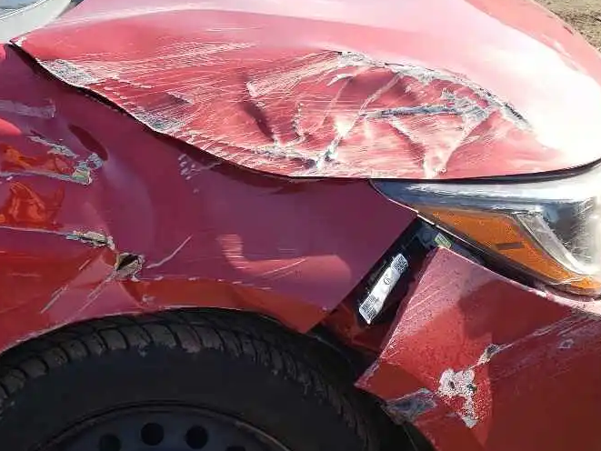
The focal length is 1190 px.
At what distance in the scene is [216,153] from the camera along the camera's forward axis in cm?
201

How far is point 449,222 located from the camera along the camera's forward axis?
6.83ft

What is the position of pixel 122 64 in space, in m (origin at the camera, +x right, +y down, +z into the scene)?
(-0.31, -0.28, 2.08)

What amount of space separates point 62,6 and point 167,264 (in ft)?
2.03

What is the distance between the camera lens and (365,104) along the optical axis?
219 centimetres

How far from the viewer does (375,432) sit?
7.21ft

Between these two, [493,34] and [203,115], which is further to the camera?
[493,34]

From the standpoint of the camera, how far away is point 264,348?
6.75 ft

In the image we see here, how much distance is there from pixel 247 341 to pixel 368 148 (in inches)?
15.6

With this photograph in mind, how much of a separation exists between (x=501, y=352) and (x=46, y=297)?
31.2 inches

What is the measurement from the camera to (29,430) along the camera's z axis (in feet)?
6.74

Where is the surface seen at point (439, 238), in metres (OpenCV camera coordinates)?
(0.24, 0.02, 2.07)

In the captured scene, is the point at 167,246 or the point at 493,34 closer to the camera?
the point at 167,246

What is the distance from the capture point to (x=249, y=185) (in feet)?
6.61

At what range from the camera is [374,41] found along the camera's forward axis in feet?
7.82

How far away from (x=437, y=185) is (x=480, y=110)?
25cm

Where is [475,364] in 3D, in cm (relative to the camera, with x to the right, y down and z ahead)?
(30, 24, 209)

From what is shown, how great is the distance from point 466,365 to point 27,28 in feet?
3.23

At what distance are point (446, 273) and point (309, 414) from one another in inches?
13.5

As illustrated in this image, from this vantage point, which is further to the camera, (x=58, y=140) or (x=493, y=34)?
(x=493, y=34)

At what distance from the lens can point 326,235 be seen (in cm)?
202
